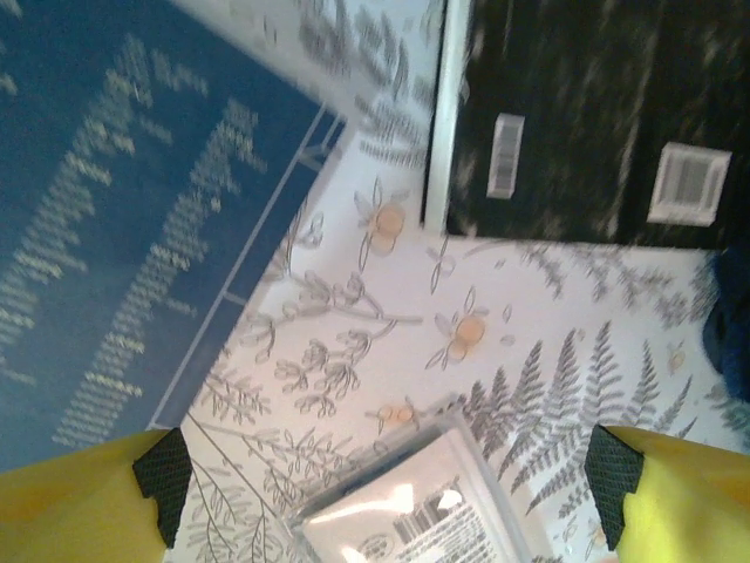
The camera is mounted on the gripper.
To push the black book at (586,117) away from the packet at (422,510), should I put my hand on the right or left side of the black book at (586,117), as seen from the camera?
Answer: left
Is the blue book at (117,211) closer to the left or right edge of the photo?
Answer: left
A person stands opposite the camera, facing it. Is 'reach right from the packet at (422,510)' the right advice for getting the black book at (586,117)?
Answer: no
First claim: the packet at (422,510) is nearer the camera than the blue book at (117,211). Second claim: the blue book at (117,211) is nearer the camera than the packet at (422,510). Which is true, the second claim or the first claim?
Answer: the second claim
